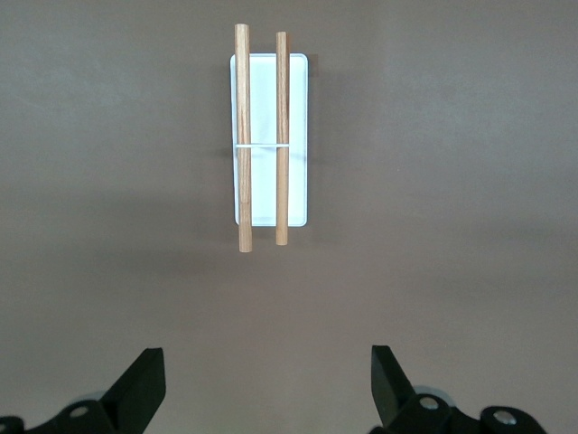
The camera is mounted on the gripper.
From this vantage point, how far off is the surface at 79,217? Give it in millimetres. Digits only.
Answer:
527
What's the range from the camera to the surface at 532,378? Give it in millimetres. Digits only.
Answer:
574
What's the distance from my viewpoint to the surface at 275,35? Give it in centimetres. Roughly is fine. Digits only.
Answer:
47
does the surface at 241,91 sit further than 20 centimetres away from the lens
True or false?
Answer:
true
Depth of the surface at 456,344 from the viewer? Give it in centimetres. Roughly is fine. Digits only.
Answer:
56
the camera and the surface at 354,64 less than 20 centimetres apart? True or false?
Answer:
false
